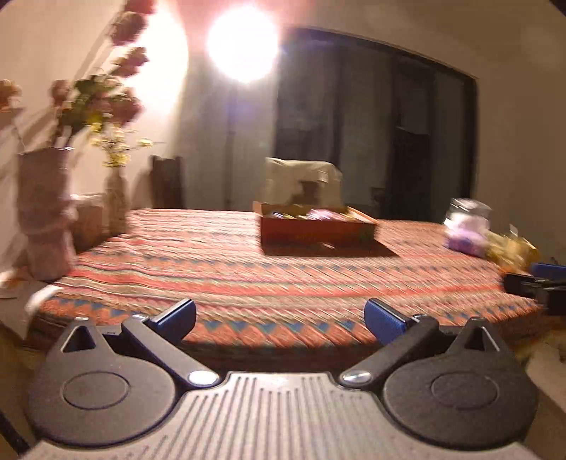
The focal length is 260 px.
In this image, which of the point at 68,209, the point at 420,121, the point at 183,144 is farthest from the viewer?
the point at 420,121

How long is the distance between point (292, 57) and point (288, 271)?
232.4cm

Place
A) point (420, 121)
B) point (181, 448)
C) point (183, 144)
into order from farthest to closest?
point (420, 121)
point (183, 144)
point (181, 448)

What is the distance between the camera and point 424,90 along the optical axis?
87.09 inches

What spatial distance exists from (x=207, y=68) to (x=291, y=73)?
80.4 centimetres

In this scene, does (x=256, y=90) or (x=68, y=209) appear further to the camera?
(x=256, y=90)

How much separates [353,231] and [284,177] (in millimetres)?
1049

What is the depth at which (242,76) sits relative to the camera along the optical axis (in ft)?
6.400

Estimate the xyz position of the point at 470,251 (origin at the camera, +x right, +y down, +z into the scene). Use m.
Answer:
(0.585, 0.049, 0.664)

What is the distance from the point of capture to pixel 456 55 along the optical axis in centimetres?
201.6

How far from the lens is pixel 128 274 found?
0.423m

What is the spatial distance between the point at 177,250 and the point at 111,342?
0.522 meters

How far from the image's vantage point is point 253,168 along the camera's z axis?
7.128 feet

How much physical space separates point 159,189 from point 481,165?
125.11 inches

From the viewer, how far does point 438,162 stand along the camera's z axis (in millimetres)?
2413

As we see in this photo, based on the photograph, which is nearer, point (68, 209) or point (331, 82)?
point (68, 209)

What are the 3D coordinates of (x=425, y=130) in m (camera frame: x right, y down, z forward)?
(1.527, -1.111, 2.331)

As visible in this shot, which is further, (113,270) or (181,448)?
(113,270)

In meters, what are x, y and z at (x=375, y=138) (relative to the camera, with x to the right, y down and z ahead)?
(0.925, -0.948, 2.343)

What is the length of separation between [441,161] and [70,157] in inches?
119.45

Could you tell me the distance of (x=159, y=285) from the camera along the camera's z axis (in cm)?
40.3

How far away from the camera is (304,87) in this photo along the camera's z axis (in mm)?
2168

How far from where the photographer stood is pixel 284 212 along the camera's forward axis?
2.862 feet
